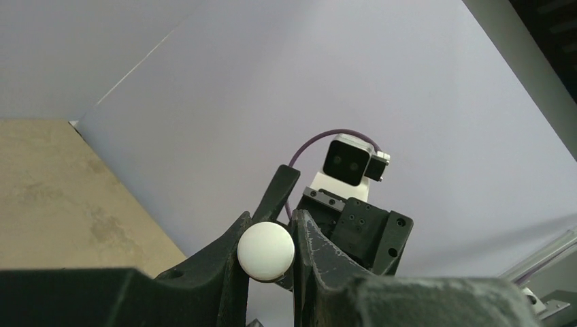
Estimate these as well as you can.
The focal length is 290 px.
Measured from the camera, the spot at (361, 39) is 70.3 cm away.
The spot at (389, 126) lies at roughly 72.6 cm from the camera.
The spot at (183, 127) sits 77.0 cm from the camera.
